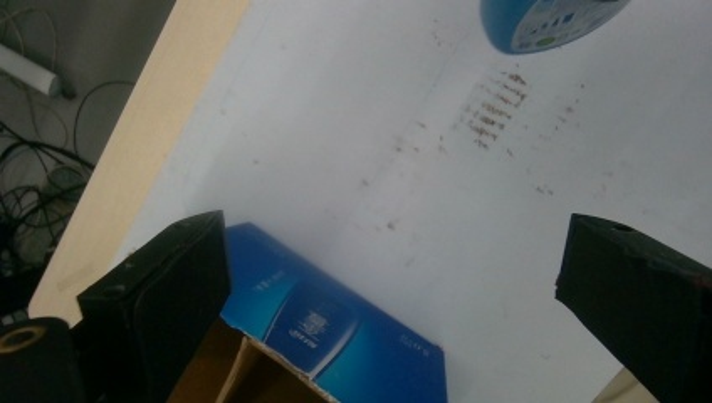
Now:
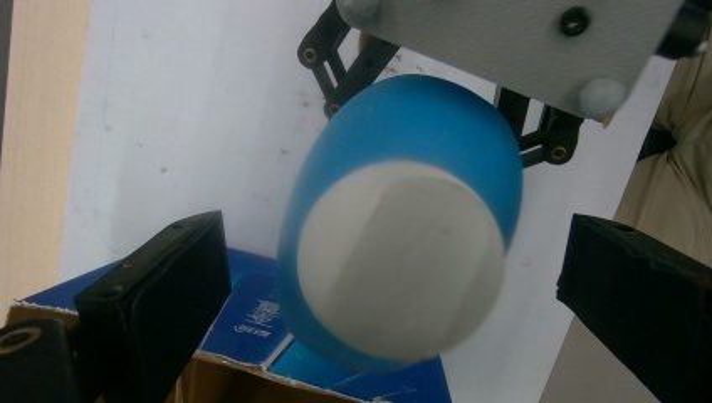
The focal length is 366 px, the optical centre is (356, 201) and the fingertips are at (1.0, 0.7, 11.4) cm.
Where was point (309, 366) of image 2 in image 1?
[344, 389]
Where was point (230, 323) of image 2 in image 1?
[287, 326]
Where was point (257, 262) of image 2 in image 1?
[309, 273]
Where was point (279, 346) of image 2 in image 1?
[323, 360]
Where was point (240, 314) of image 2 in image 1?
[295, 320]
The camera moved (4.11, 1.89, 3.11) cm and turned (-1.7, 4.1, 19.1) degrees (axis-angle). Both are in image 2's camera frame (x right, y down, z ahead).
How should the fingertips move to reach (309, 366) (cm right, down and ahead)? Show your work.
In image 1: (344, 389)
Lens distortion: small
With the camera's turn undone = (344, 389) rotated by (1.7, -4.1, -19.1) degrees = (378, 373)
Parallax in x = 378 - 309 = 69 px
Pixels from centre = 378 - 356 = 22 px
Depth = (focal length * move right - pixels from centre * move ahead) / parallax = (366 * 4.11 - 22 * 3.11) / 69 = (1504.26 - 68.42) / 69 = 1435.84 / 69 = 20.8 cm
Right of the camera = (x - centre x) * depth / focal length = (309 - 356) * 20.8 / 366 = -2.7 cm
Down from the camera = (y - centre y) * depth / focal length = (366 - 201) * 20.8 / 366 = 9.4 cm
From the fingertips = (right, down, depth) - fingertips = (-2.7, 9.4, 20.8) - (1.0, 0.7, 11.4) = (-3.7, 8.7, 9.4) cm
If I closed now, would that point be between the fingertips? no
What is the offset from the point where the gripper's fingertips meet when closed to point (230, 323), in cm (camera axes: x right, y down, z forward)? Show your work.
In image 1: (287, 326)
Lens distortion: small
With the camera's turn undone = (287, 326) rotated by (1.7, -4.1, -19.1) degrees = (304, 336)
Parallax in x = 304 - 230 = 74 px
Pixels from centre = 304 - 356 = -52 px
Depth = (focal length * move right - pixels from centre * move ahead) / parallax = (366 * 4.11 - (-52) * 3.11) / 74 = (1504.26 - (-161.72)) / 74 = 1665.98 / 74 = 22.5 cm
Right of the camera = (x - centre x) * depth / focal length = (230 - 356) * 22.5 / 366 = -7.7 cm
Down from the camera = (y - centre y) * depth / focal length = (323 - 201) * 22.5 / 366 = 7.5 cm
From the fingertips = (right, down, depth) - fingertips = (-7.7, 7.5, 22.5) - (1.0, 0.7, 11.4) = (-8.7, 6.8, 11.1) cm
If I closed now, would that point be between the fingertips? no
